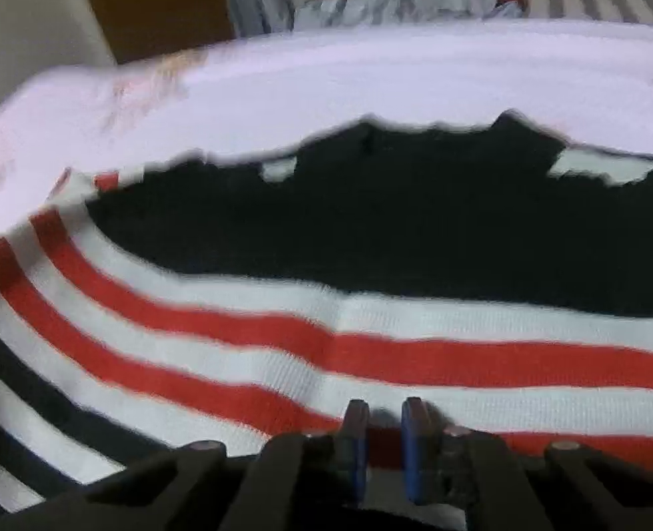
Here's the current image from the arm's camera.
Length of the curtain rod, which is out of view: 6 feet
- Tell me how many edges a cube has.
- Twelve edges
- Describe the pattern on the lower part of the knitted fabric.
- It has red and white stripes, with some black stripes toward the lower left.
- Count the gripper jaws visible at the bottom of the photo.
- Two jaws
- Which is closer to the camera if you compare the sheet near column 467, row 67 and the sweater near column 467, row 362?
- the sweater
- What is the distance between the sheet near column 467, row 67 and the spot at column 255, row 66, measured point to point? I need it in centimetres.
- ~23.3 cm
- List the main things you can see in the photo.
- A knitted garment, a pale pink-white fabric surface beneath it, and a dark gripper are in view.
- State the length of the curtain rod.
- The curtain rod is 6 feet long.
